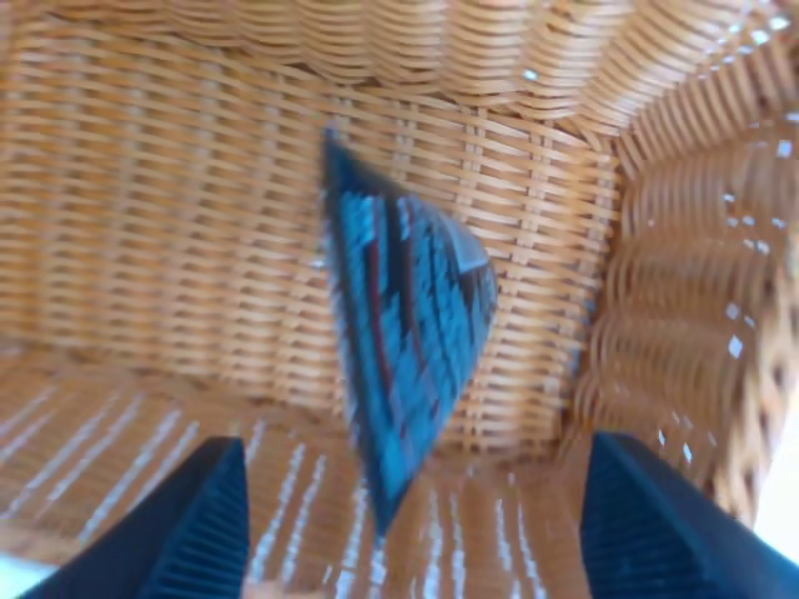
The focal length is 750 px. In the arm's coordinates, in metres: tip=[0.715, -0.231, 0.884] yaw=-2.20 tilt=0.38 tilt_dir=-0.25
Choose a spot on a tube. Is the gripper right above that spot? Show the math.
Tube: pixel (407, 336)
Spot straight below the gripper: (450, 427)
Gap right in the image ≈ -0.009 m
Gap up in the image ≈ 0.022 m
Image right, in the arm's axes = (cos(yaw), sin(yaw)) = (cos(-2.20), sin(-2.20)) = (-0.589, -0.808)
Image up, in the arm's axes = (-sin(yaw), cos(yaw)) = (0.808, -0.589)
Move = gap right * image right + gap up * image up = -0.009 * (-0.589, -0.808) + 0.022 * (0.808, -0.589) = (0.023, -0.006) m
Target = tip + move = (0.715, -0.231) + (0.023, -0.006) = (0.738, -0.237) m
Length of the move = sqrt(0.023^2 + (-0.006)^2) = 0.024 m
Lined up (within 0.02 m)? 0.024 >= 0.02, so no
